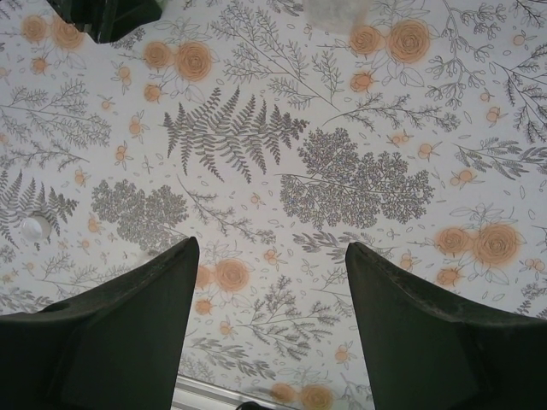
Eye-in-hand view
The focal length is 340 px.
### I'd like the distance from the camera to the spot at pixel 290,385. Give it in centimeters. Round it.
40 cm.

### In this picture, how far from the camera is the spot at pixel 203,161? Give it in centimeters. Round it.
37 cm.

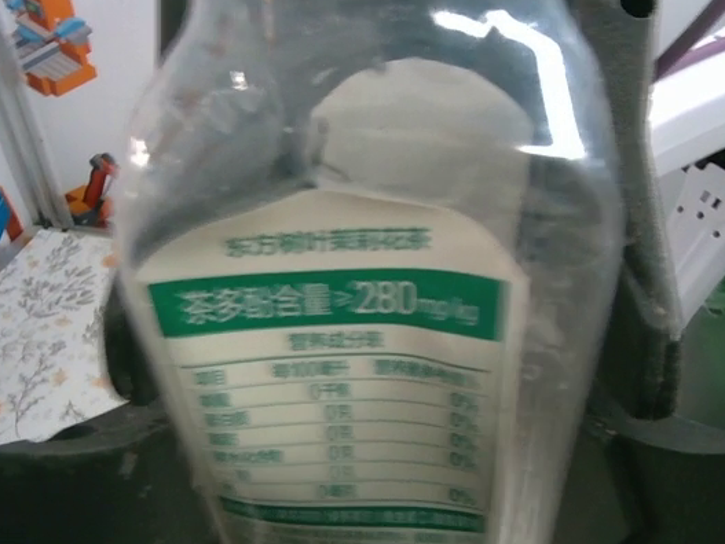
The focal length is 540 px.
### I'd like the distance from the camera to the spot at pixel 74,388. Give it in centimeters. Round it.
60 cm.

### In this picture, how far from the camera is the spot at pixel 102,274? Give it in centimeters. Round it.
74 cm.

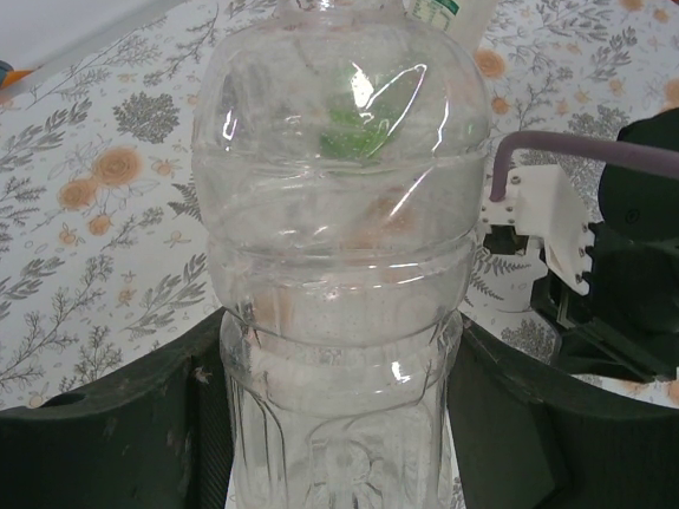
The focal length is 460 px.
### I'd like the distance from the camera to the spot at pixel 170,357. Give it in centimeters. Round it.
10 cm.

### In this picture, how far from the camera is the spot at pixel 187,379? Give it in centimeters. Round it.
9 cm.

